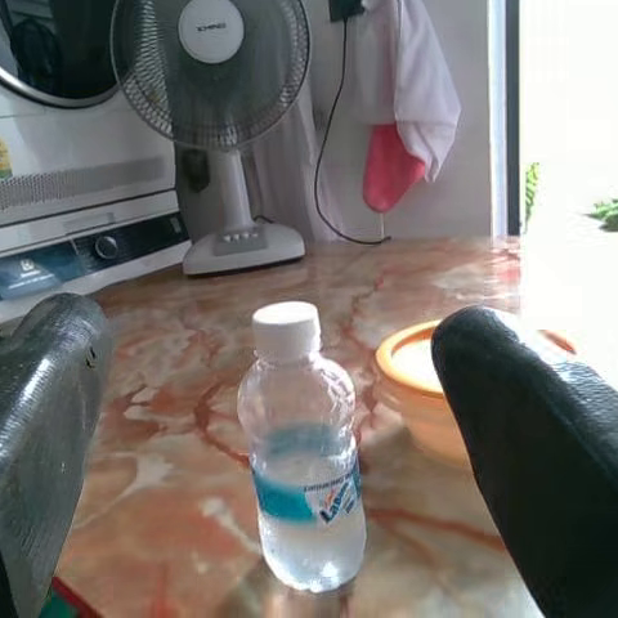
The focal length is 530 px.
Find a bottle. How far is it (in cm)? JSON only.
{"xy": [305, 452], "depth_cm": 22.8}
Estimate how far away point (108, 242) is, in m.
1.188
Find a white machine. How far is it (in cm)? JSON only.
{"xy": [17, 143], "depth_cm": 100.1}
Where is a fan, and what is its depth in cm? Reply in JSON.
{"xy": [211, 116], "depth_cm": 97.0}
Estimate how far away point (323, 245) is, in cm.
109.8
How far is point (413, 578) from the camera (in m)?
0.252
